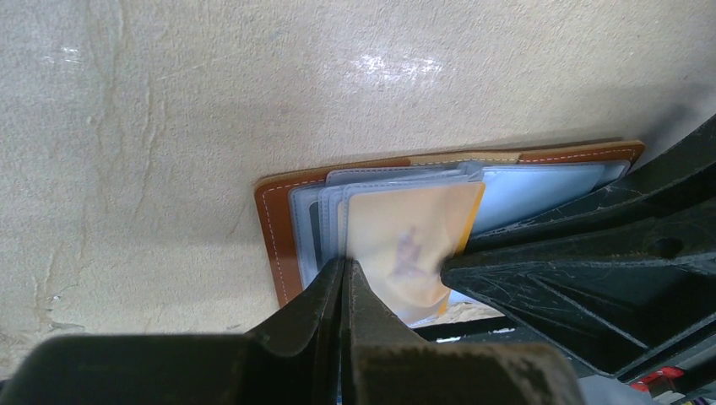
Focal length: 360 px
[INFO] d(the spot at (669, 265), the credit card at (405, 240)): 9.5 centimeters
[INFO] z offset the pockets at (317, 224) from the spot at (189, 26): 4.3 centimeters
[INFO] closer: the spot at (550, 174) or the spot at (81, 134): the spot at (81, 134)
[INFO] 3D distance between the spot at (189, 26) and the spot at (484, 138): 10.4 centimeters
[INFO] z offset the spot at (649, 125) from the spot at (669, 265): 3.0 centimeters
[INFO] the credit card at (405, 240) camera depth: 14.9 centimeters
